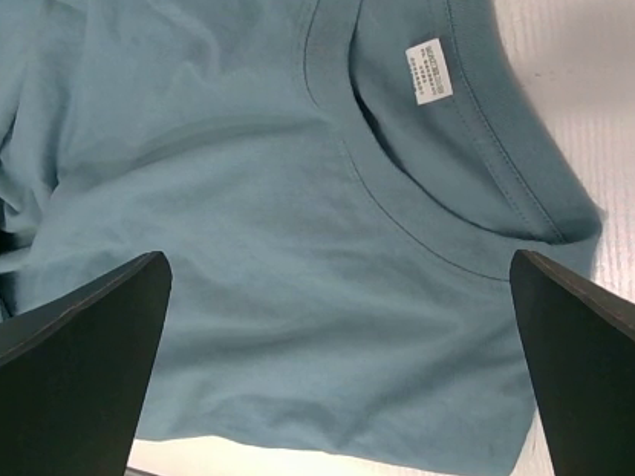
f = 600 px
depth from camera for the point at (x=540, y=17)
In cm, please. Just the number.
22.8
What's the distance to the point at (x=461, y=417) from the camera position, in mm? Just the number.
300
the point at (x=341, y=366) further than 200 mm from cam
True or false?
true
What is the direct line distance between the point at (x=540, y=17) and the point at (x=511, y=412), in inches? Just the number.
7.1
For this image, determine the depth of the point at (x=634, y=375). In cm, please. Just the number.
8.8
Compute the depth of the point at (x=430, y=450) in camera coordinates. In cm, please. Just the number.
31.5
